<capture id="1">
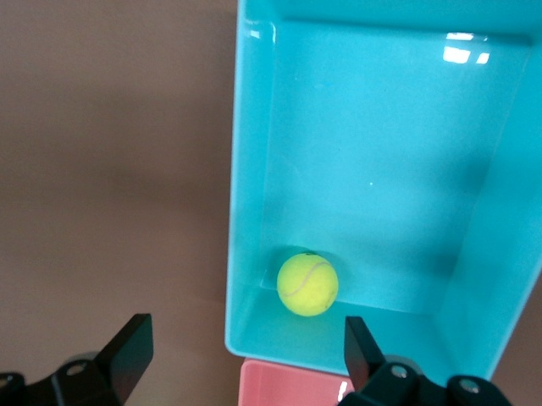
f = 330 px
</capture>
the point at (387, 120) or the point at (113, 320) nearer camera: the point at (387, 120)
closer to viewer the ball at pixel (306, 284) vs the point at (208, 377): the ball at pixel (306, 284)
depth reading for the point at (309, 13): 28 cm
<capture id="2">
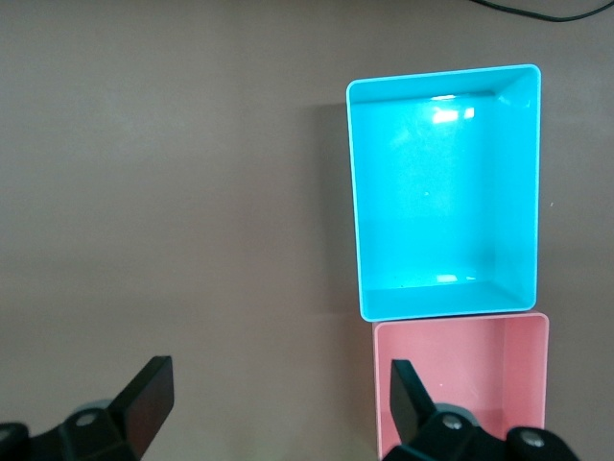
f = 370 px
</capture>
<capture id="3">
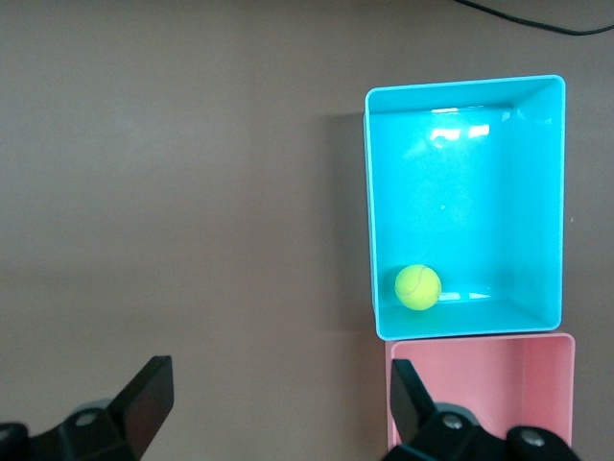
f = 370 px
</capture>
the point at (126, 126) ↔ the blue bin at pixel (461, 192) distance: 52 cm
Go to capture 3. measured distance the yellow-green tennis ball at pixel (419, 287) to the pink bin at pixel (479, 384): 22 cm
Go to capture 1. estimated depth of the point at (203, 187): 37 cm
